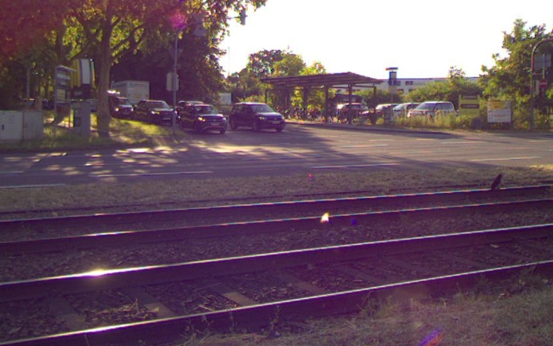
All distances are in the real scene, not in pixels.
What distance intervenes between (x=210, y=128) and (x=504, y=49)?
74.1 feet

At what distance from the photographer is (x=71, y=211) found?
9237 mm

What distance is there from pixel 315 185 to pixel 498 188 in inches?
145

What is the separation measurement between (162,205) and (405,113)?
123ft

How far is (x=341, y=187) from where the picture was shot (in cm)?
1250

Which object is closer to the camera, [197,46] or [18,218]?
[18,218]

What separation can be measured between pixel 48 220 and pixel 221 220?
2308mm

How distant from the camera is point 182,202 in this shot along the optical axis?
10783 mm

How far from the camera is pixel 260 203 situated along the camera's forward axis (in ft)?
35.3

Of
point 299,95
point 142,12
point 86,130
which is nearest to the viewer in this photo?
point 86,130

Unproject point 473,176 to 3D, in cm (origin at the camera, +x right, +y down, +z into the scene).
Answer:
(398, 5, 1434)

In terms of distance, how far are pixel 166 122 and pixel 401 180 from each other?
27.2 meters

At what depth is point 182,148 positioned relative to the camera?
24.1 m

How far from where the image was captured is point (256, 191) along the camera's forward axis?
1158 cm

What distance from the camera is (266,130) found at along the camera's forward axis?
123 feet

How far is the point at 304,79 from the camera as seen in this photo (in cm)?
5847

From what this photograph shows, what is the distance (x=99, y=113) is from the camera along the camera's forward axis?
139 feet

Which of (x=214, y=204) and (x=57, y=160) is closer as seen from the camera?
(x=214, y=204)

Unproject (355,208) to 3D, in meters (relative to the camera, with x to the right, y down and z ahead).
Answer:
(1.22, 0.51, 11.02)

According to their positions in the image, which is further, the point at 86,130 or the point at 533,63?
the point at 533,63

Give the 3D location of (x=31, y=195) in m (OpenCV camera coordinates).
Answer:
(-3.60, 0.31, 10.30)

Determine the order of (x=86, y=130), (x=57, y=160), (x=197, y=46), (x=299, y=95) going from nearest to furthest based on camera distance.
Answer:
(x=57, y=160) → (x=86, y=130) → (x=299, y=95) → (x=197, y=46)

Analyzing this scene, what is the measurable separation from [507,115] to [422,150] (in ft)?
80.4
